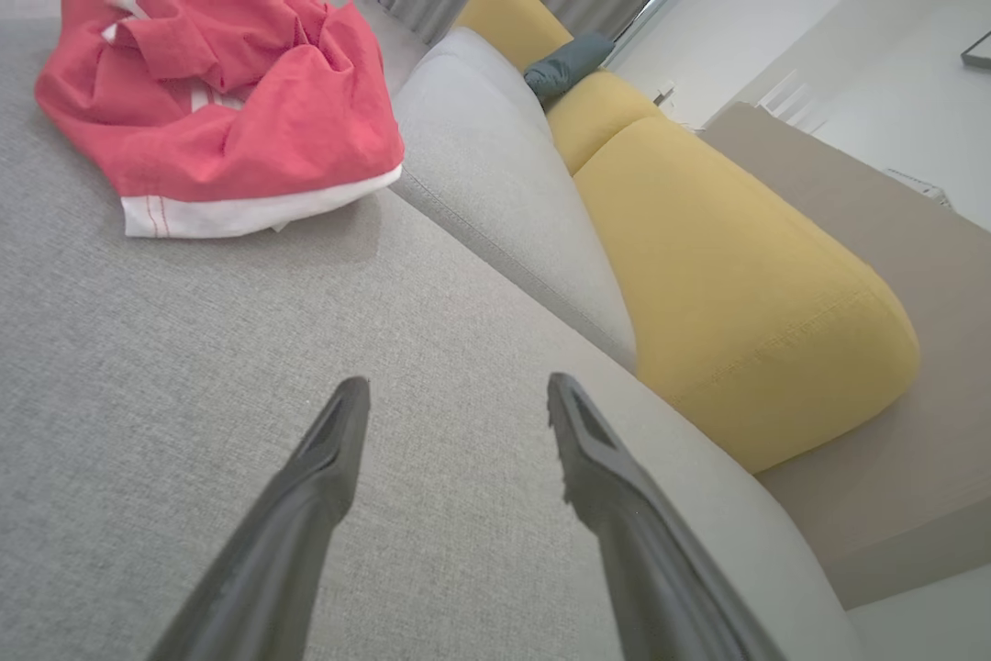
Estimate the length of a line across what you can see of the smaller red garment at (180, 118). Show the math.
Physical size ≈ 17.7 cm
Endpoints: (51, 118), (393, 118)
Size in the image = 393 - 51 = 342 px
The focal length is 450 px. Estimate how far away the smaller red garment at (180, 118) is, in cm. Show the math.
Depth = focal length · physical size / size in the image = 450 · 17.7 / 342 = 23.3 cm
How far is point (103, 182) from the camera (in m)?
0.21
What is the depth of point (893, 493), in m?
0.68
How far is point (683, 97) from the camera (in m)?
1.93
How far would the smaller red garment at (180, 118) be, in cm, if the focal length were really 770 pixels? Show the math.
Depth = focal length · physical size / size in the image = 770 · 17.7 / 342 = 39.9 cm
